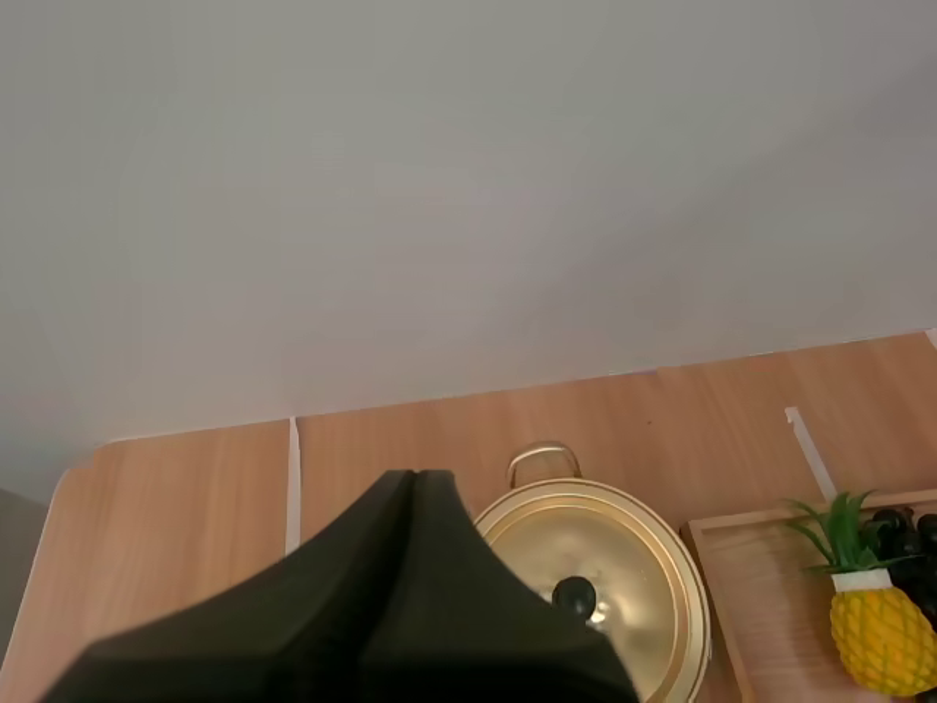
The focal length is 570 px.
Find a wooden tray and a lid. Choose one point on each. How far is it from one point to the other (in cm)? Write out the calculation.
Wooden tray: pixel (772, 607), depth ≈ 42.1 cm
Lid: pixel (587, 545), depth ≈ 39.0 cm
Offset in the image plane ≈ 15.6 cm
Depth offset = 42.1 - 39.0 = 3.1 cm
Total distance = √(offset in the image plane² + depth offset²) = √(15.6² + 3.1²) = 15.9 cm
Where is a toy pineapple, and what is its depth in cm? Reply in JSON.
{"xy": [886, 640], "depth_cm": 35.6}
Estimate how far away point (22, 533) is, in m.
0.59
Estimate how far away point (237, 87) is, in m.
0.26
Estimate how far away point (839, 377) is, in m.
0.53
